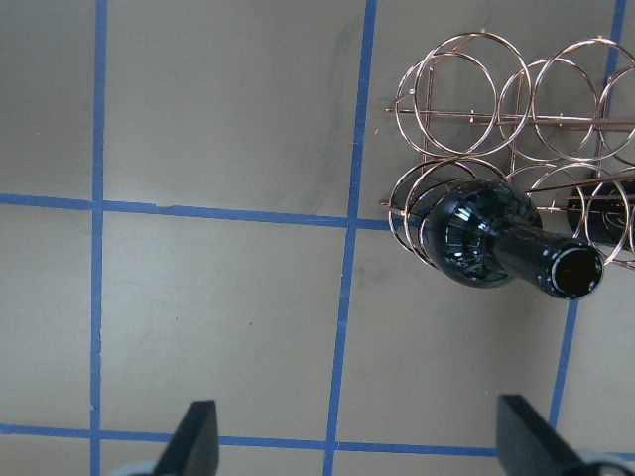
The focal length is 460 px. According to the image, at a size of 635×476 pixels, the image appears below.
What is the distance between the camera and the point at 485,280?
29.5 centimetres

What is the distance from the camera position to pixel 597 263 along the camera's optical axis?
7.99 inches

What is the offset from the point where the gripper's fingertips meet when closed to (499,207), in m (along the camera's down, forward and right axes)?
(-0.077, 0.124, 0.098)

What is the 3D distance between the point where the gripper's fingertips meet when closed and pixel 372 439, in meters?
0.367

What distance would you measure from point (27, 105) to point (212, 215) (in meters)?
0.195

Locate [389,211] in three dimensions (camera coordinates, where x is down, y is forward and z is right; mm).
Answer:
(-23, 443, 64)

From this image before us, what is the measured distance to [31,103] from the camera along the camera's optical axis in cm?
42.0

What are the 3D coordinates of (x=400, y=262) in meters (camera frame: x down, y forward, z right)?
(0.027, 0.460, 0.077)

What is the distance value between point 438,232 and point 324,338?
215 mm

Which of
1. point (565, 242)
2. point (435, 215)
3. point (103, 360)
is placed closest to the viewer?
point (565, 242)

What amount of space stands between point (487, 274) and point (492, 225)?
35 millimetres

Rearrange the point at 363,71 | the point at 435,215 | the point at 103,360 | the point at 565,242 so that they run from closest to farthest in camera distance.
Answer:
the point at 565,242
the point at 435,215
the point at 363,71
the point at 103,360

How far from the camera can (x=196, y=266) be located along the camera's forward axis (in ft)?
1.479

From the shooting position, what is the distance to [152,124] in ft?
1.404

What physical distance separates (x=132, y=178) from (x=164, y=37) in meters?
0.132

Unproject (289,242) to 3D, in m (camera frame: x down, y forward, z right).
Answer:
(0.007, 0.452, -0.034)

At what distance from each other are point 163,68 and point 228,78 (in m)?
0.060

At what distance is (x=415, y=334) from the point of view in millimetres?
472

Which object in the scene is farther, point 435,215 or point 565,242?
point 435,215

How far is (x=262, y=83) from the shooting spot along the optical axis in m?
0.427

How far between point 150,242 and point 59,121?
0.138 m

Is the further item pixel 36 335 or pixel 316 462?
pixel 316 462

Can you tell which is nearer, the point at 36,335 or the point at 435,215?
the point at 435,215

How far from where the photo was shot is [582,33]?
1.423 ft

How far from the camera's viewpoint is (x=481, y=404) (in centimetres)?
48.7

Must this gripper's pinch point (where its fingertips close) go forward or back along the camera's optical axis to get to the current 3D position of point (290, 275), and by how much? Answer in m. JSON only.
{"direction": "forward", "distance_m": 0.297}

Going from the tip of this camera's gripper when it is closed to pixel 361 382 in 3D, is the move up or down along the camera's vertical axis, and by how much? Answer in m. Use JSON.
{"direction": "down", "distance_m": 0.093}
